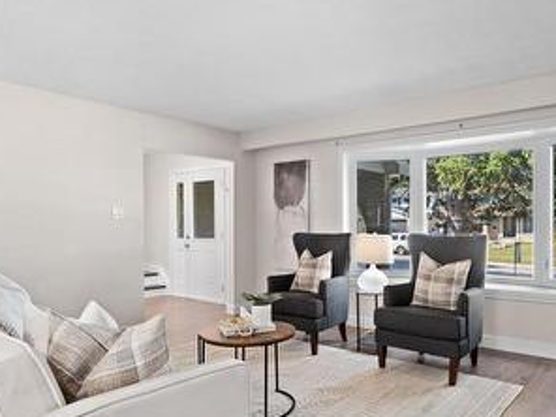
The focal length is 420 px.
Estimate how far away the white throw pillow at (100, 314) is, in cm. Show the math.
Opposite edges: (77, 318), (119, 328)
True size ~ 16.5 cm
Size in pixels = sqrt((119 - 77)**2 + (328 - 318)**2) = 43 px
Distance = focal length * true size / size in pixels = 420 * 16.5 / 43 = 161.2 cm
